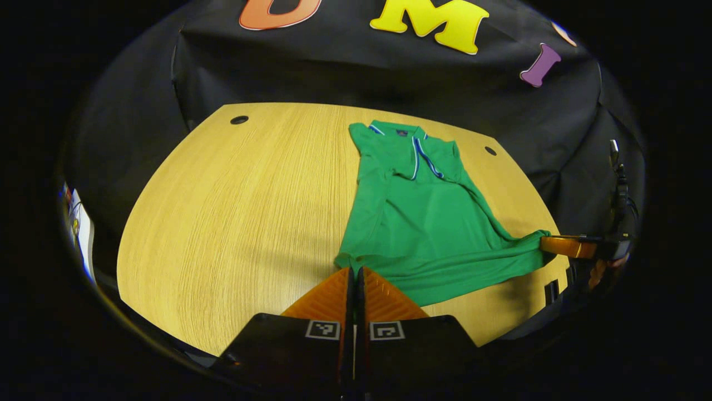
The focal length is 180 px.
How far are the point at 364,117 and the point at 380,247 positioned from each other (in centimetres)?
43.1

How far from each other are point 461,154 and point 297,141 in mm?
444

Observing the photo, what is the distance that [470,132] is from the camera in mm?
593

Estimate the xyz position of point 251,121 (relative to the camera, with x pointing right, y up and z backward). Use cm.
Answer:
(-30.3, 26.5, -39.6)

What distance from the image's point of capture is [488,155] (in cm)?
48.5

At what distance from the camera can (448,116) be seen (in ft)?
1.76

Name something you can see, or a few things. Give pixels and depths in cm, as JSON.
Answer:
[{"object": "wooden table", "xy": [233, 223], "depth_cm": 21.2}, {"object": "polo shirt", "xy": [428, 223], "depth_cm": 26.7}]

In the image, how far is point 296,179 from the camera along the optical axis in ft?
0.94

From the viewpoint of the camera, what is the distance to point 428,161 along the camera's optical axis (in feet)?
1.21

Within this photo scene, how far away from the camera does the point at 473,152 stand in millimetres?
465

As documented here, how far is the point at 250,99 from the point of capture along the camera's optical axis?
0.43 m

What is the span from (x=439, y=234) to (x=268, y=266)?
0.25 meters

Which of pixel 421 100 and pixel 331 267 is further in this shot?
pixel 421 100

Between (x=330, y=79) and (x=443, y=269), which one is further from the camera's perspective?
(x=330, y=79)

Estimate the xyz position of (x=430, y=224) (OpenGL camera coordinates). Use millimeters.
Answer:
(122, -41, -267)

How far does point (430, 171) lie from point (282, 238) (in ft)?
1.04

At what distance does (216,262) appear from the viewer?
16.8 centimetres

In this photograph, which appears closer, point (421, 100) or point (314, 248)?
point (314, 248)
